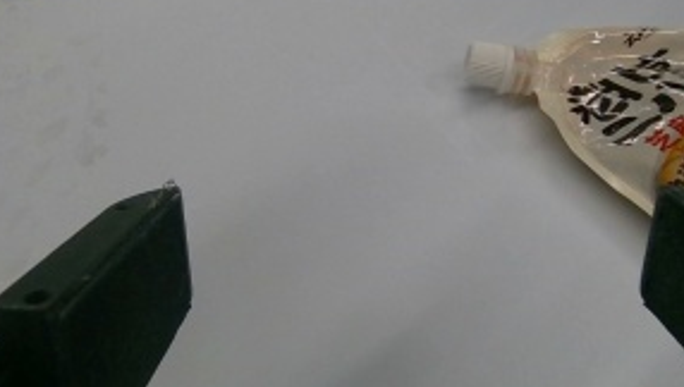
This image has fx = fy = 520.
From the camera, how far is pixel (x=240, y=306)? roughly 17.0 centimeters
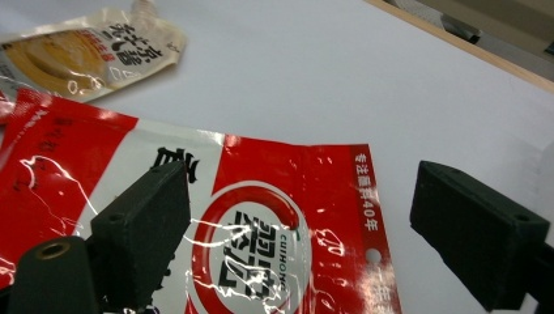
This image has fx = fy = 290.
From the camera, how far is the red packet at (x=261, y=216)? roughly 16.4 centimeters
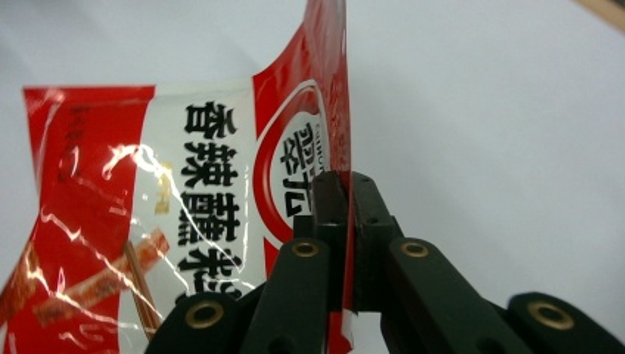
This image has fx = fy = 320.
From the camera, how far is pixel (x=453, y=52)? roughly 24.7 centimeters
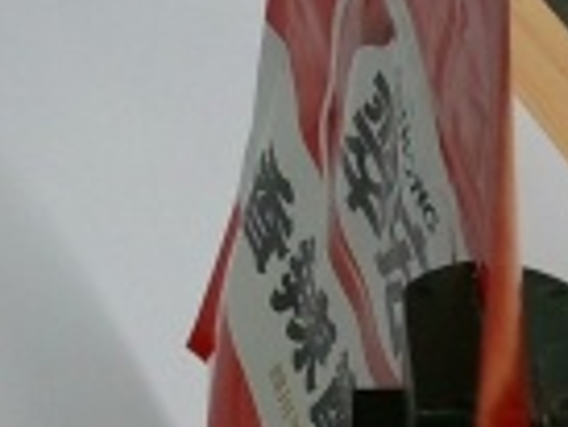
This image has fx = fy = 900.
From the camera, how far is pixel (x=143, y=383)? roughly 34.5 centimeters
